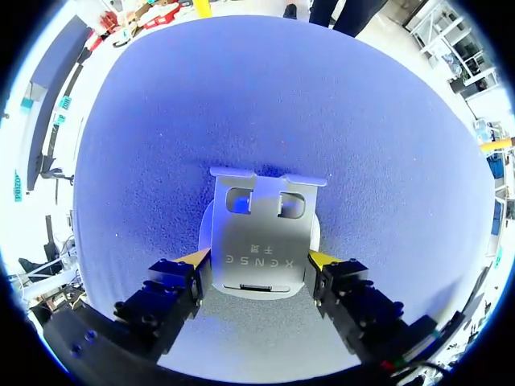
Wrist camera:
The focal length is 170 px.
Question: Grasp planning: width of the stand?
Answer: approximately 6 cm

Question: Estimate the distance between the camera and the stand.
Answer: approximately 9 cm

